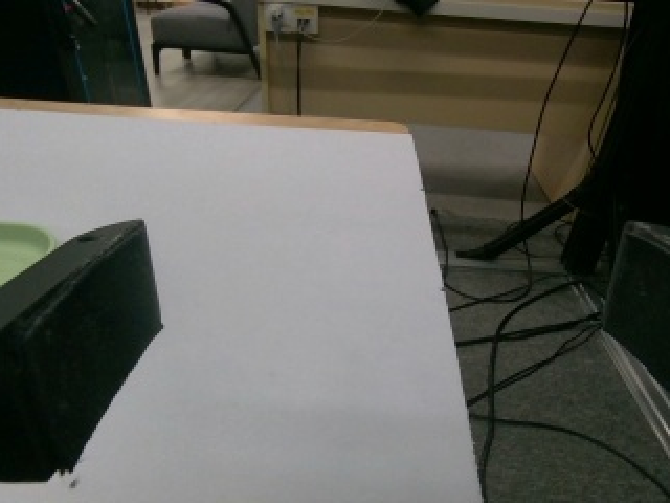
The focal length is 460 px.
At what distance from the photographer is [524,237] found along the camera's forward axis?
139.8cm

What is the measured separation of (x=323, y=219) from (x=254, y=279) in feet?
0.241

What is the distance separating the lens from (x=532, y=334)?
117.6 cm

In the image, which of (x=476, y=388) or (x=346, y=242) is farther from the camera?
(x=476, y=388)

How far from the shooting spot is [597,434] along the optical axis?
92.4cm

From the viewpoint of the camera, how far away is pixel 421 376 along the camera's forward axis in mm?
187

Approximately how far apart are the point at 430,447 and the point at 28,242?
237 millimetres

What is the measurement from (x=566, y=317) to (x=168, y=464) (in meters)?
1.290

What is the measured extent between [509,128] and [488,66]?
0.221 metres

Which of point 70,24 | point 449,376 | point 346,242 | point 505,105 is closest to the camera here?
point 449,376

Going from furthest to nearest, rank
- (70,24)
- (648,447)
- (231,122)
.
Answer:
1. (70,24)
2. (648,447)
3. (231,122)

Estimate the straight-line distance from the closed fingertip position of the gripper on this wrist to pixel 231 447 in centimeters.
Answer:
9.5

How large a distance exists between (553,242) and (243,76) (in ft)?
7.966

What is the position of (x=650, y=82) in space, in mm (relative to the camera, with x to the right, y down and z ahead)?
(720, -385, 997)

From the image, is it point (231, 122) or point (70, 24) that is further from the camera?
point (70, 24)

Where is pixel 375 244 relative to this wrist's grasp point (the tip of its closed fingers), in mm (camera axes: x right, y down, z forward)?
(10, -11, 161)

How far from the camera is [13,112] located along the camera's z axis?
1.535 ft

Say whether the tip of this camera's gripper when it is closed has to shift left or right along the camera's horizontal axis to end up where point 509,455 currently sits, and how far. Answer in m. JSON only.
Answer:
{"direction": "right", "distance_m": 0.336}

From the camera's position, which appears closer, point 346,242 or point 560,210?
point 346,242

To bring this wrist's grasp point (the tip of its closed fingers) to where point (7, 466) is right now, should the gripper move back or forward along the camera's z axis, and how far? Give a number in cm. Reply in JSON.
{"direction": "back", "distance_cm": 4.8}

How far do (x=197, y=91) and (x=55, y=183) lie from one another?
2753 millimetres

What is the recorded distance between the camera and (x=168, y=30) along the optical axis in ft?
9.257

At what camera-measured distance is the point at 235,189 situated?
0.330 meters

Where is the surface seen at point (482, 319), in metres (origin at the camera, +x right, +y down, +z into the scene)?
(0.406, 0.187, 1.228)

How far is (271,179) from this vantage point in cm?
34.5

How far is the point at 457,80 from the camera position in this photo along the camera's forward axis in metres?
1.421

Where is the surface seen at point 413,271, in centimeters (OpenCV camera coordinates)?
(4.4, 1.1, 25.0)
